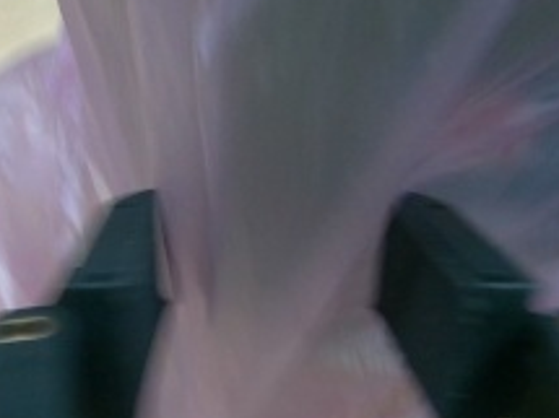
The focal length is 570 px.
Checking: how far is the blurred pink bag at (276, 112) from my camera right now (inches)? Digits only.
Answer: 3.4
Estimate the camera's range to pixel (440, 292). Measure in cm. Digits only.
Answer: 8.2
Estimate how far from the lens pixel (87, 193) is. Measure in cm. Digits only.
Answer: 22.8
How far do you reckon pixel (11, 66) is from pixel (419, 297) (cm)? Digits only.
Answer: 28.1
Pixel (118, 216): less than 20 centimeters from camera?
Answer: Yes.
